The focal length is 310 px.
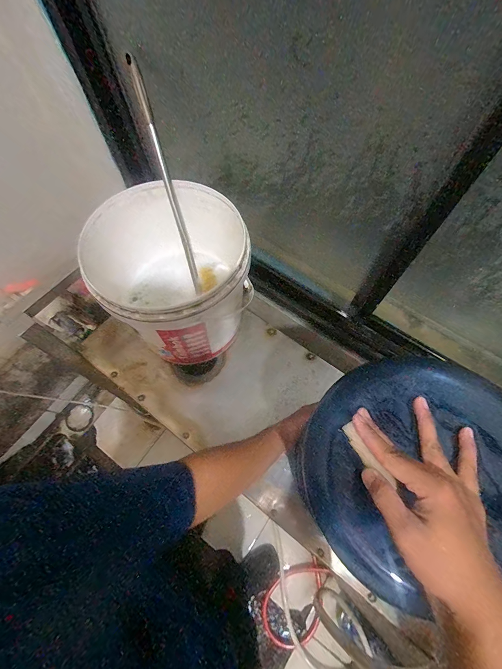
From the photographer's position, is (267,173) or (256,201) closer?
(267,173)

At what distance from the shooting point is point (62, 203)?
2.920 ft

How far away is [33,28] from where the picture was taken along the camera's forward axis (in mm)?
528

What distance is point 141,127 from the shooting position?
74.0 centimetres

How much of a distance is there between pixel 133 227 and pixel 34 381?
32.48 inches

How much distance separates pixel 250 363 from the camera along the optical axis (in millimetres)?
771

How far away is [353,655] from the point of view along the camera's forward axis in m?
1.027

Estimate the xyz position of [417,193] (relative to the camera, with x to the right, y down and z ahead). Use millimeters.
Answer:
(236, -200, 432)

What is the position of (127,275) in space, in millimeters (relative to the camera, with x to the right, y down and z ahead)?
(-298, -144, 737)

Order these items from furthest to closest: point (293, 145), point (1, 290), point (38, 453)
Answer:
point (38, 453)
point (1, 290)
point (293, 145)

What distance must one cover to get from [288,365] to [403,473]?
496mm

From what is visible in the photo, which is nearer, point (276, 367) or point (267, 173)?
point (267, 173)

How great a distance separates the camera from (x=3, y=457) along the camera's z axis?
1.210m

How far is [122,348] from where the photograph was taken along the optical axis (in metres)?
0.782

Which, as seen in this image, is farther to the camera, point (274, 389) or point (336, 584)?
point (336, 584)

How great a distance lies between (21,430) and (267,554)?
1.062 meters

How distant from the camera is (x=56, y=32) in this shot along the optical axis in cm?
59.2

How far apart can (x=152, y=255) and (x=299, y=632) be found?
1.345m

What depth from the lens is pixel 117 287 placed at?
0.740m

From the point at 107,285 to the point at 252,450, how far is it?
49.9cm

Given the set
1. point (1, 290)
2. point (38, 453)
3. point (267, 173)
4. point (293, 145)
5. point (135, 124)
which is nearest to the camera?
point (293, 145)

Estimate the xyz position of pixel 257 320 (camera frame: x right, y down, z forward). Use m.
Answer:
(0.018, -0.038, 0.815)

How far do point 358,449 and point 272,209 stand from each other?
18.70 inches
